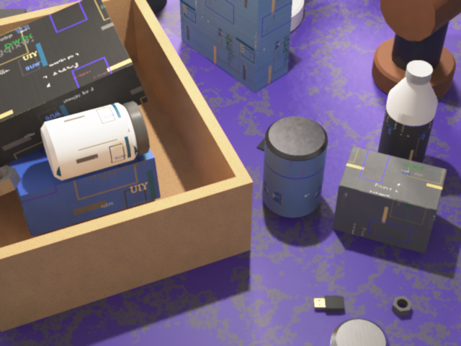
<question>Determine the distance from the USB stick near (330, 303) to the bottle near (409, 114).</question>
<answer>24.7 cm</answer>
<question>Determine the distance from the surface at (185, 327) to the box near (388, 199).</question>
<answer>27.2 cm</answer>
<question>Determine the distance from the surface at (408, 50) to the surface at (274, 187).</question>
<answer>30.7 cm</answer>
